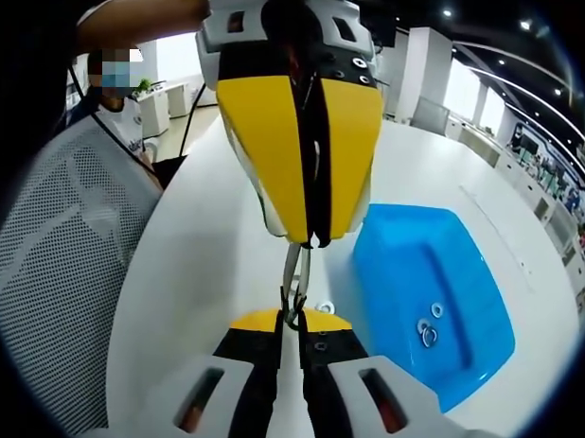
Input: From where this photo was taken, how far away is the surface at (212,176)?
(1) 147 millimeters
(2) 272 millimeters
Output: 2
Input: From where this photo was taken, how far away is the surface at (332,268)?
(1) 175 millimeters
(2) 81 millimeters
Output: 1
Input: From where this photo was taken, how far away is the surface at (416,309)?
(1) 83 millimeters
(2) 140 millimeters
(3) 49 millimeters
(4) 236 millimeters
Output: 2
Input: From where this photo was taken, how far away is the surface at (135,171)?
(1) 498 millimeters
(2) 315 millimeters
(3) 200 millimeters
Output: 3
